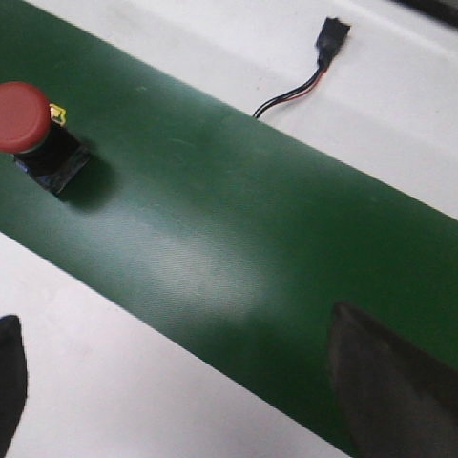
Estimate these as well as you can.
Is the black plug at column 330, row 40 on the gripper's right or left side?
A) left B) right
B
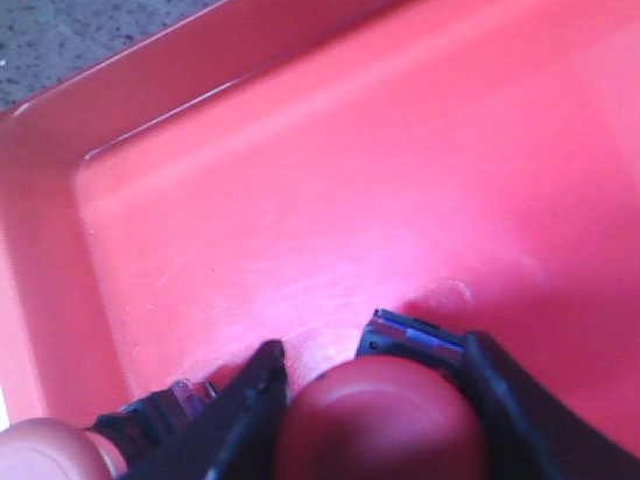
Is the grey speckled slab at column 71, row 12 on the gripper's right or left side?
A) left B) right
A
